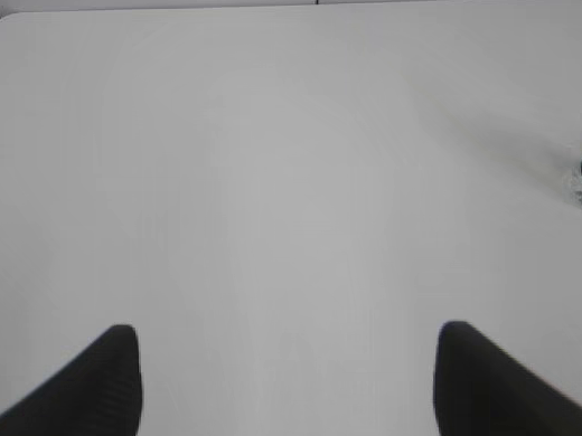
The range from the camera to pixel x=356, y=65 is 0.62 metres.
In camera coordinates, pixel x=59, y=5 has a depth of 0.68 metres.
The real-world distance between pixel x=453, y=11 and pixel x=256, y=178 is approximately 0.38 metres.
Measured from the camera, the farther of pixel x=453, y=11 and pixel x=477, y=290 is pixel x=453, y=11.
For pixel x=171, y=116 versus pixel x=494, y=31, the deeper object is pixel x=494, y=31.
